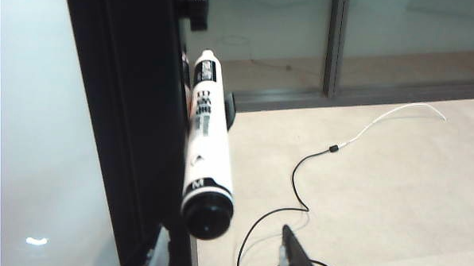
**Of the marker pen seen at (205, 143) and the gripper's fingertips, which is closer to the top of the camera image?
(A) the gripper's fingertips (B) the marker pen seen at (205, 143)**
B

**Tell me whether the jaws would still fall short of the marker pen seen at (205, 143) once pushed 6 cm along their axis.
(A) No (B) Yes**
A

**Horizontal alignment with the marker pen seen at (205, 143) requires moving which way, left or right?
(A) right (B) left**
B

